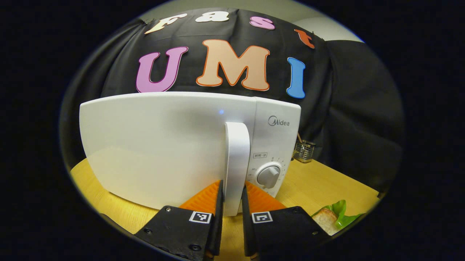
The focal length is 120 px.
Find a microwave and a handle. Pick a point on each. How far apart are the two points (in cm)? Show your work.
Microwave: pixel (167, 145), depth ~ 11.5 cm
Handle: pixel (237, 159), depth ~ 10.2 cm
Gap in the image plane ~ 7.8 cm
Depth gap = 11.5 - 10.2 = 1.3 cm
Total distance = sqrt(gap in the image plane**2 + depth gap**2) = sqrt(7.8**2 + 1.3**2) = 7.9 cm
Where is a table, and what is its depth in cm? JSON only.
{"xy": [312, 184], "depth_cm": 27.6}
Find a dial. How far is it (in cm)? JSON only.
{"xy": [269, 176], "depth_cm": 14.1}
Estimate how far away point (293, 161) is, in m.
0.476
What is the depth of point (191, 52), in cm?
40.1
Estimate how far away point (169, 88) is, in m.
0.441
